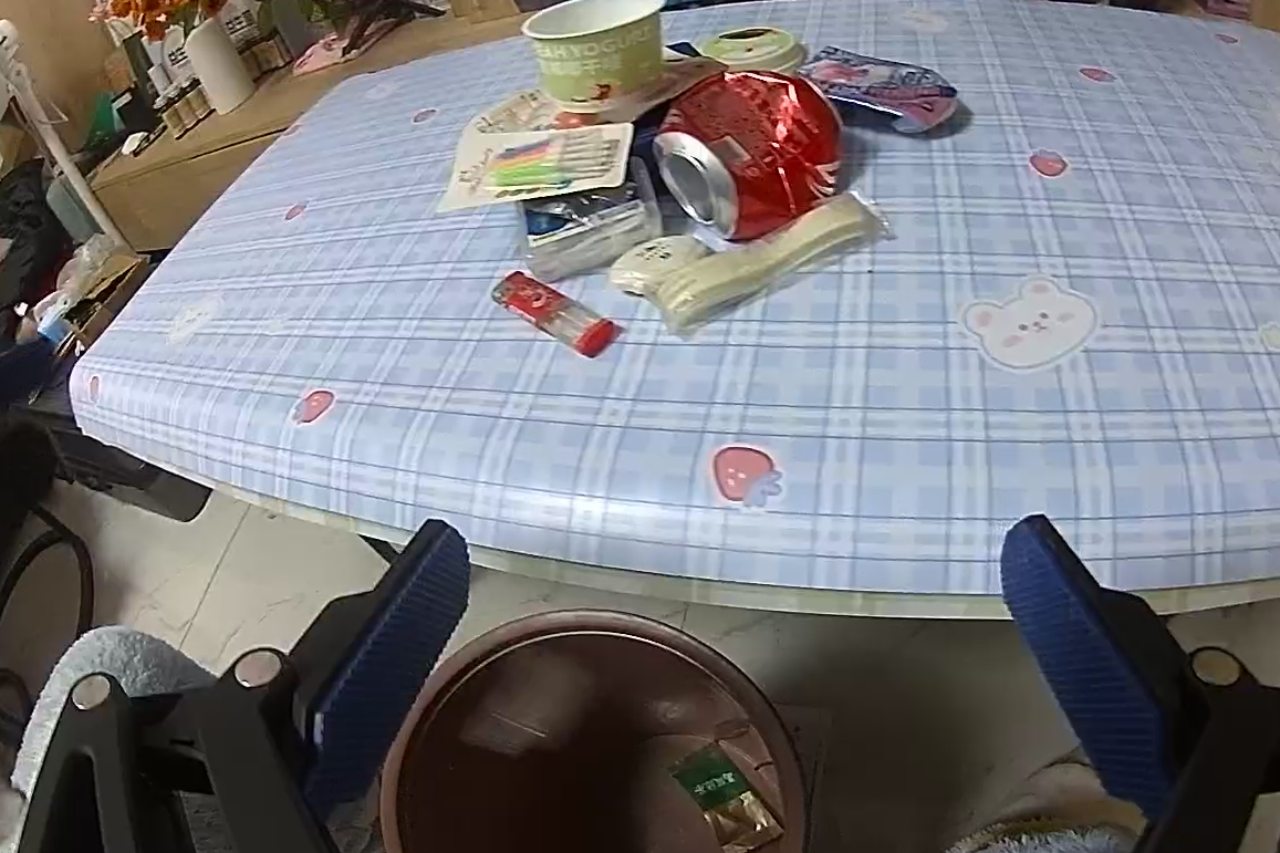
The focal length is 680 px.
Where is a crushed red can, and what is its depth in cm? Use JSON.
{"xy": [751, 142], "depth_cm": 38.0}
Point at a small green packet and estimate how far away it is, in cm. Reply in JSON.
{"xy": [709, 776], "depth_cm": 52.1}
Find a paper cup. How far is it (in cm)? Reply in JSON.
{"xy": [599, 47], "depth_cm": 35.2}
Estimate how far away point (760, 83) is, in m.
0.380
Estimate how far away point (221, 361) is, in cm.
39.3
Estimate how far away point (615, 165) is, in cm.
36.3
